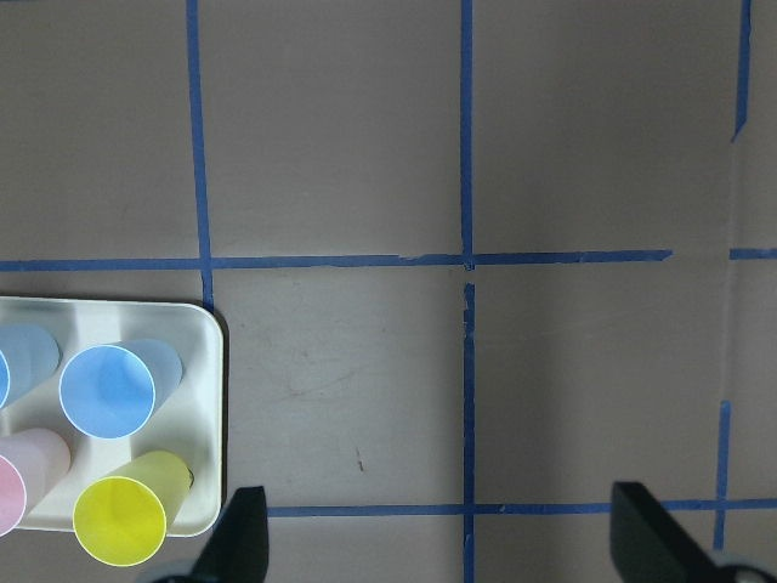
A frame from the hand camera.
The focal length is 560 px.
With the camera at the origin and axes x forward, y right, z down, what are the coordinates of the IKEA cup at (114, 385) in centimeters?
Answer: (50.3, -24.8, 8.2)
